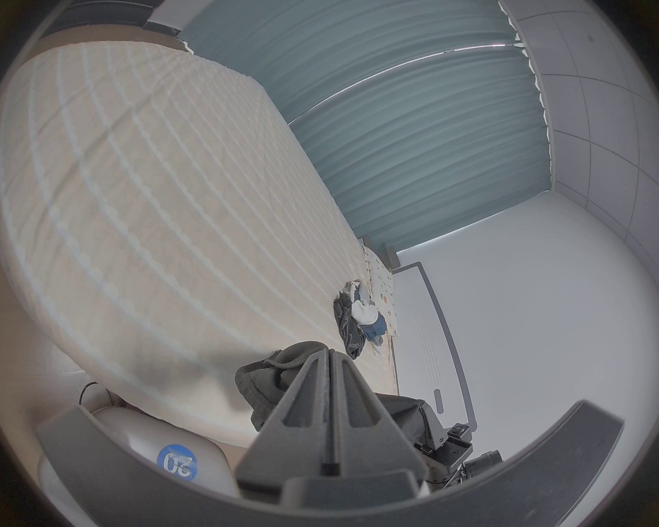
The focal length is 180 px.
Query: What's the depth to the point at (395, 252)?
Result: 80.1 in
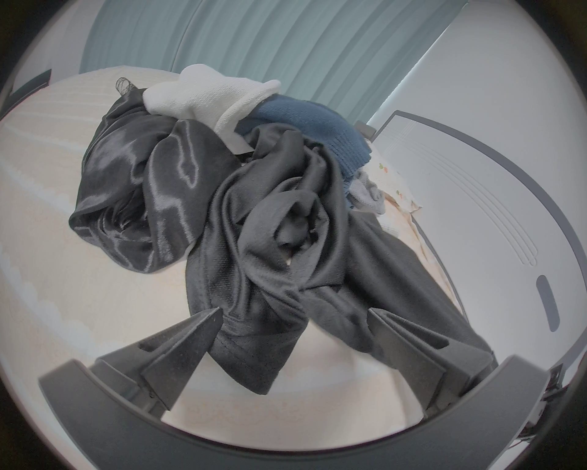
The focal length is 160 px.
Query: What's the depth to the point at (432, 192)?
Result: 19.1 in
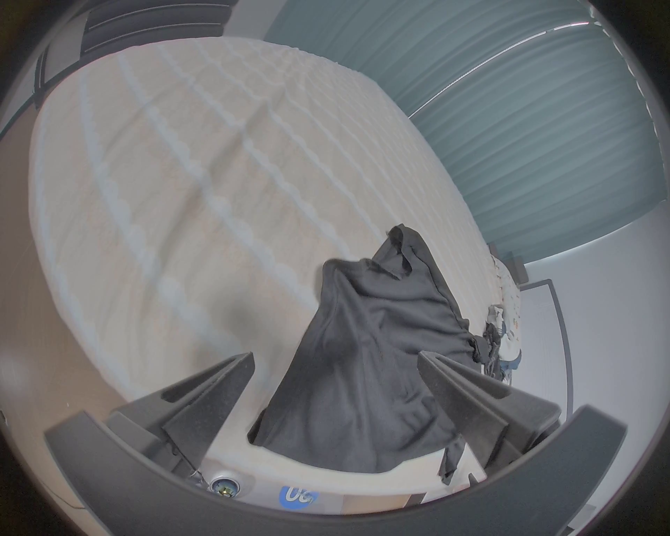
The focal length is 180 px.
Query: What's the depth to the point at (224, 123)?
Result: 6.0 in
